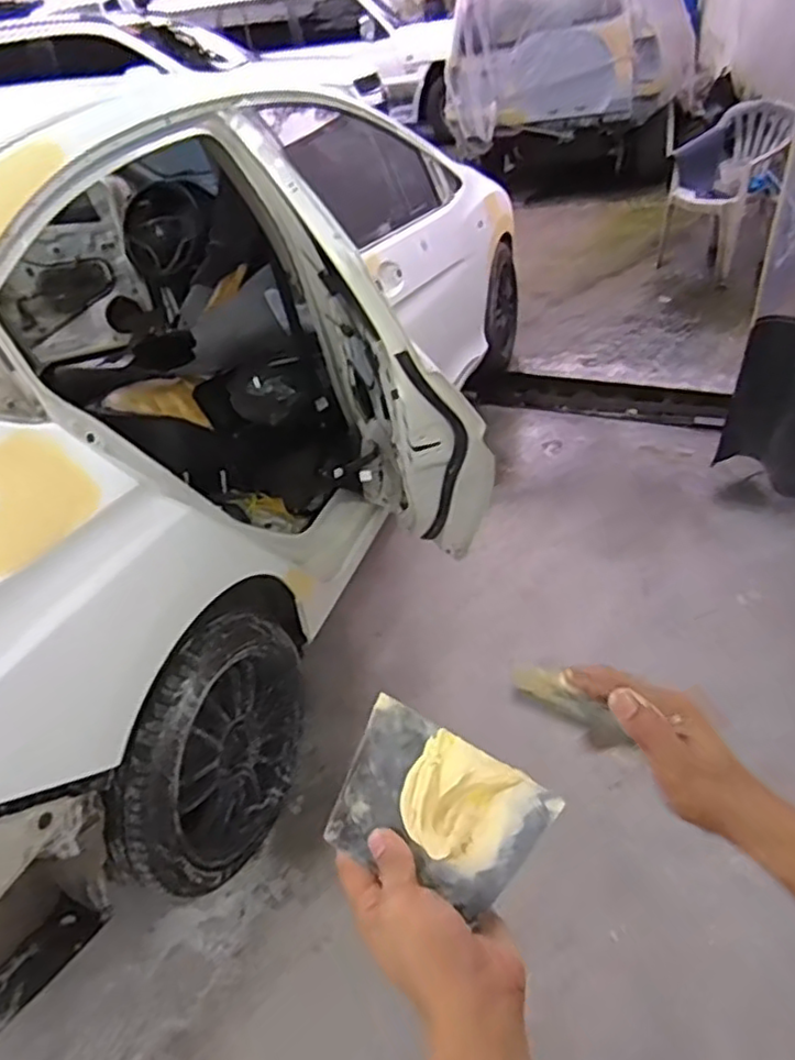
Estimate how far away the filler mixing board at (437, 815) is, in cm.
45.6
